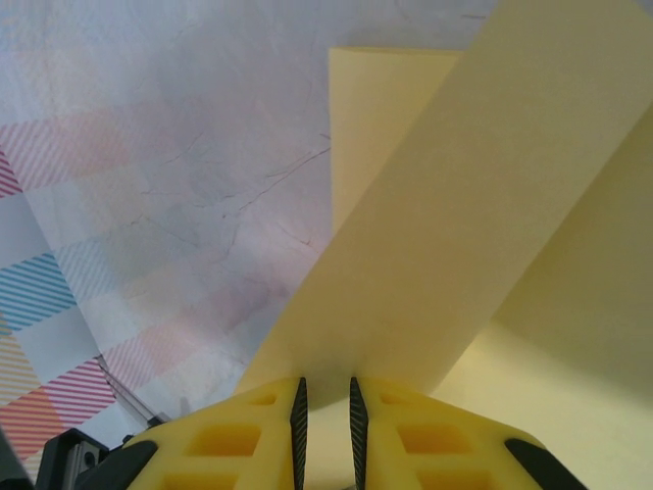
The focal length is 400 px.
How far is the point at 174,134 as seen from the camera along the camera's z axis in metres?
0.170

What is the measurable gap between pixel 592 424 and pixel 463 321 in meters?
0.040

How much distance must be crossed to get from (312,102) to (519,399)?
95 mm

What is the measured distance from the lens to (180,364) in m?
0.303

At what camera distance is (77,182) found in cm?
30.3

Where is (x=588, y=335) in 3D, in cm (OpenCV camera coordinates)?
(5.5, 1.8, 8.3)

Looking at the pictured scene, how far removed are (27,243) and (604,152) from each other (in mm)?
656

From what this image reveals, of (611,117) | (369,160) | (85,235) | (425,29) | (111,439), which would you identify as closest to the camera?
(611,117)

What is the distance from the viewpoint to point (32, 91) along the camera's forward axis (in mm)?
293

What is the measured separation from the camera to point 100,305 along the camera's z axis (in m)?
0.427

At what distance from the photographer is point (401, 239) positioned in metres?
0.082

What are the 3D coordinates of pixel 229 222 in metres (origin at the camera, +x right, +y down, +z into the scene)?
(-0.039, -0.010, 0.167)

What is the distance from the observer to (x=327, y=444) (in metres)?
0.113

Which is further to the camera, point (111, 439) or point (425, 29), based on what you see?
point (111, 439)

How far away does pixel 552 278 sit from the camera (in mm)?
83

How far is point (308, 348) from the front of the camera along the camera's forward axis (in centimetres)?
9.4

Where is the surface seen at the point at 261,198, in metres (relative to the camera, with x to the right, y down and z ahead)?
(-0.022, -0.017, 0.144)

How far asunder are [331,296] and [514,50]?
0.058m

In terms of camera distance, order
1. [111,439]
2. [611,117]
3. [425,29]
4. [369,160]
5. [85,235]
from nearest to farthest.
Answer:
[611,117]
[425,29]
[369,160]
[85,235]
[111,439]

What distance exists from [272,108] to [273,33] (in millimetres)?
21

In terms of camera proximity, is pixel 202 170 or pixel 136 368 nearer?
pixel 202 170

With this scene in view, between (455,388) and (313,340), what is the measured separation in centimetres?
4.9
